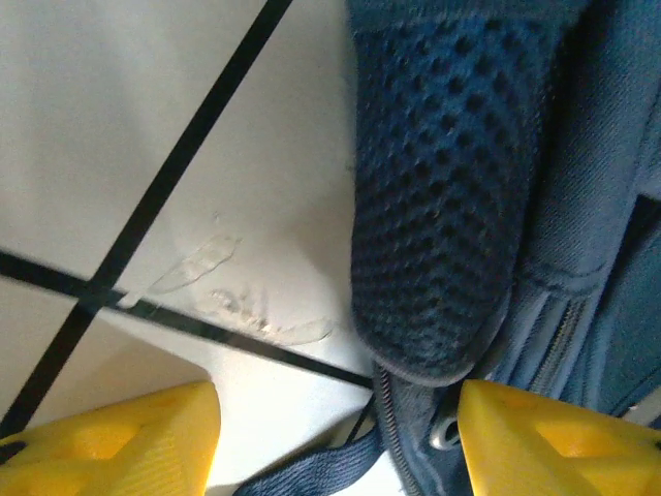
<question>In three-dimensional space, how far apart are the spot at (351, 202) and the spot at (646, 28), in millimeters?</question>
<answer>~64 millimeters</answer>
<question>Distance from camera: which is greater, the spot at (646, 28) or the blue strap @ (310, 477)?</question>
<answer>the blue strap @ (310, 477)</answer>
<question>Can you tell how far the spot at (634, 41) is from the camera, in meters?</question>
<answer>~0.073 meters</answer>
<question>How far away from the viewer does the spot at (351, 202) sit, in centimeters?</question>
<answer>~10.0 centimeters</answer>
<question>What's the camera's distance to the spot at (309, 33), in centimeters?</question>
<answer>~7.7 centimeters</answer>
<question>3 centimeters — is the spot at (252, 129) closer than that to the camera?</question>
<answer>nope</answer>
